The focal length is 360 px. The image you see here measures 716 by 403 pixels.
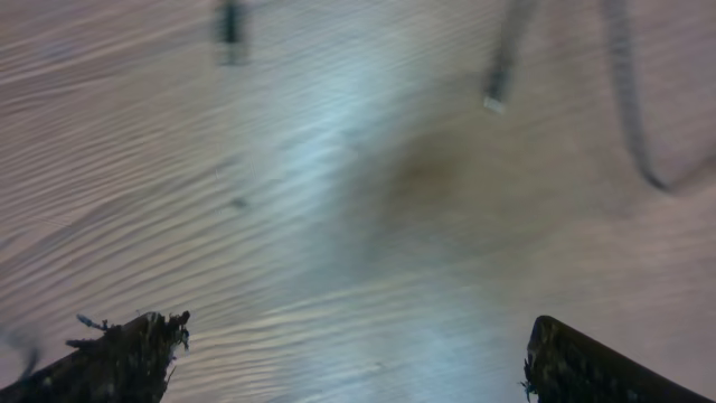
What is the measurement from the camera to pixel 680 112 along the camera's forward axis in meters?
0.229

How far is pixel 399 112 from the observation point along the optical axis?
0.792 ft

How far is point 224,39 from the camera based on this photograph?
0.240m

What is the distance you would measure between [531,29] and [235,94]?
0.644 feet

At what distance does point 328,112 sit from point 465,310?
0.174m

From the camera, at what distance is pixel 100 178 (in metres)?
0.266

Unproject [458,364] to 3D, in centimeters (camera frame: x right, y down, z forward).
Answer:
(7.9, 12.7, 27.8)

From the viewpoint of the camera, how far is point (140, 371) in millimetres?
80

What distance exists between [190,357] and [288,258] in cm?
12.2

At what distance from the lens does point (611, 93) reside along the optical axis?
0.230m

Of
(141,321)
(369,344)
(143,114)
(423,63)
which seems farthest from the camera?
(369,344)

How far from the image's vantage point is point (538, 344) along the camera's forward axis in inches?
3.62

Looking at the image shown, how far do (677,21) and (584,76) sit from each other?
59 mm

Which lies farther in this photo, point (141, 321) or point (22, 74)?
point (22, 74)

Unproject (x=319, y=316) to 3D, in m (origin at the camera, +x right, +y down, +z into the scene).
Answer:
(-0.027, 0.089, 0.277)

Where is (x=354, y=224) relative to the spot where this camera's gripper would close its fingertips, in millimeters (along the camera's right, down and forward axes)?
(0, -17, 165)

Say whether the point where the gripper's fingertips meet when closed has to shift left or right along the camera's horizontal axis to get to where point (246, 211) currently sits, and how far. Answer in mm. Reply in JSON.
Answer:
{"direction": "left", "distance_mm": 78}

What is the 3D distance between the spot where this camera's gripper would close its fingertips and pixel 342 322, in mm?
192

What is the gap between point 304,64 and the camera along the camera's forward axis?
23.9 centimetres

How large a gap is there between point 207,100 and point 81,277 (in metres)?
0.178

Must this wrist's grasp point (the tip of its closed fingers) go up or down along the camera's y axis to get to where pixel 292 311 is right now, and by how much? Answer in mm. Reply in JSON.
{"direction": "down", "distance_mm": 51}

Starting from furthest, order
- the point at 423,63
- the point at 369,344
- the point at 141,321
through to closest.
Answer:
the point at 369,344 > the point at 423,63 > the point at 141,321

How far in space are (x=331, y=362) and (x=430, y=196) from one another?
0.497 feet

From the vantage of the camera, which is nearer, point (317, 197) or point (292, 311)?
point (317, 197)

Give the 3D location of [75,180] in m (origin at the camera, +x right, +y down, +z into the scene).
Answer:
(-0.208, -0.014, 0.268)

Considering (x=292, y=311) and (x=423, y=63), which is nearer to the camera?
(x=423, y=63)

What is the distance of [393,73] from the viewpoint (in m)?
0.236
